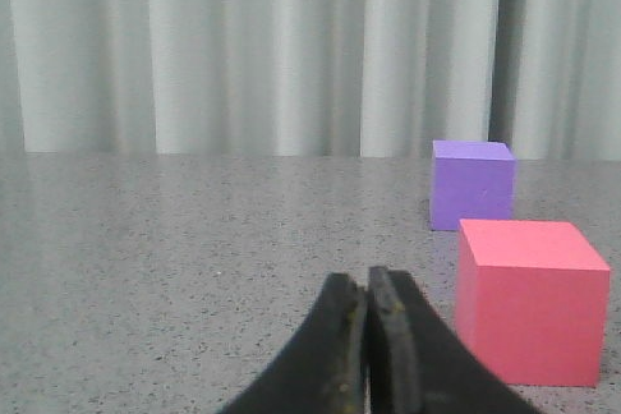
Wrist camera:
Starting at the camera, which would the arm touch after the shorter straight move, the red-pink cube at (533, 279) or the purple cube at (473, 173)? The red-pink cube
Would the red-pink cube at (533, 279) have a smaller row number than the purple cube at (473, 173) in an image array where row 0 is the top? No
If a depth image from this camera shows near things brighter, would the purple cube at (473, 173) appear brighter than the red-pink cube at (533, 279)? No
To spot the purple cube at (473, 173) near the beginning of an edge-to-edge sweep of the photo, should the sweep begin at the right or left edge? Right
